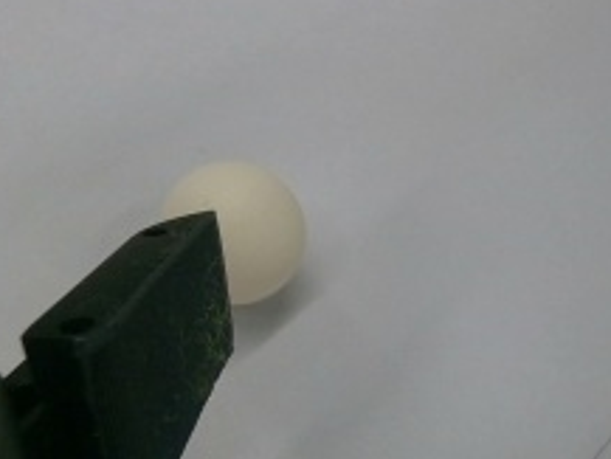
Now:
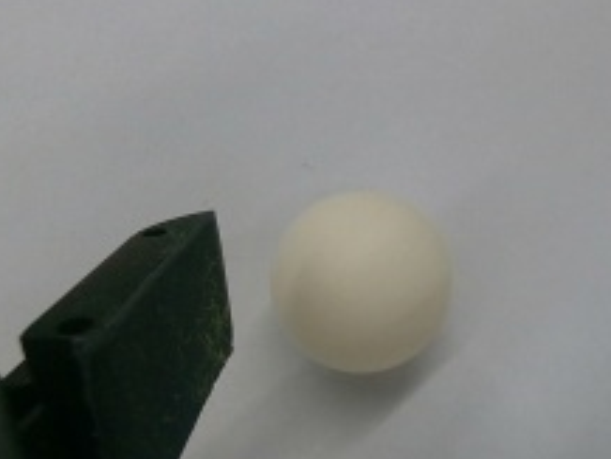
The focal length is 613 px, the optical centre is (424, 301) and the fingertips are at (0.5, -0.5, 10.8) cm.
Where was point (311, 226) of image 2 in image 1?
[186, 189]
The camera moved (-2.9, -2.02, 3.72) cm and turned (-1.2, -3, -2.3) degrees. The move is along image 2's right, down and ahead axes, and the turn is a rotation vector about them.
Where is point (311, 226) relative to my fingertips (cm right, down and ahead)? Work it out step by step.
Same point in image 1: (186, 189)
Lens distortion: small
Corrected for the turn = (186, 189) rotated by (1.2, 3, 2.3) degrees = (226, 169)
Disparity in x = 226 - 311 = -85 px
Pixels from centre = 226 - 424 = -198 px
Depth = (focal length * move right - pixels from centre * move ahead) / disparity = (613 * (-2.9) - (-198) * 3.72) / (-85) = (-1777.7 - (-736.56)) / (-85) = -1041.14 / (-85) = 12.2 cm
Right of the camera = (x - centre x) * depth / focal length = (311 - 424) * 12.2 / 613 = -2.2 cm
Down from the camera = (y - centre y) * depth / focal length = (226 - 301) * 12.2 / 613 = -1.5 cm
Offset = (right, down, depth) - fingertips = (-2.2, -1.5, 12.2) - (0.5, -0.5, 10.8) = (-2.7, -1.0, 1.4) cm
Between the fingers? no
